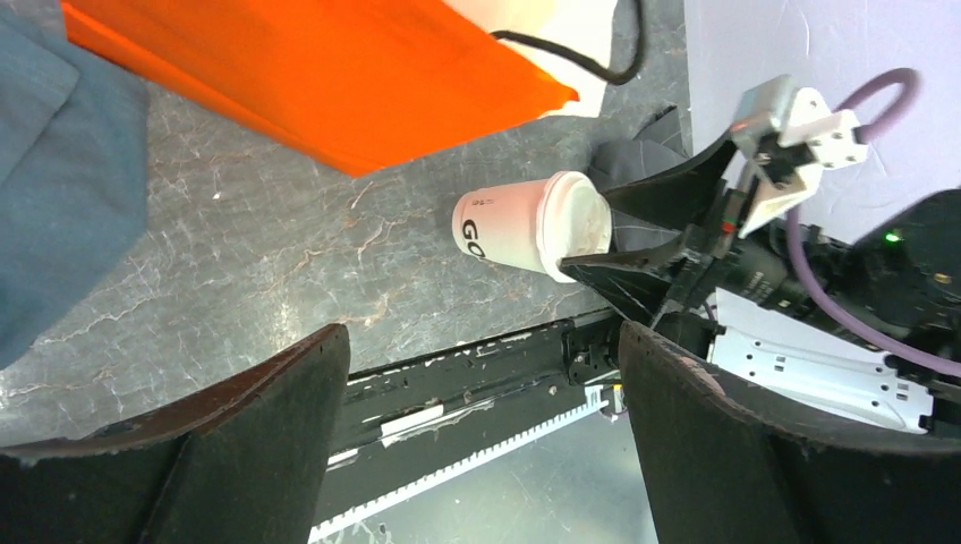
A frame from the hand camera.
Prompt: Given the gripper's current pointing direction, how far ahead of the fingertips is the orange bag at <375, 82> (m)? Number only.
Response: 0.15

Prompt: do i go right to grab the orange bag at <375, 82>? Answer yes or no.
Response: no

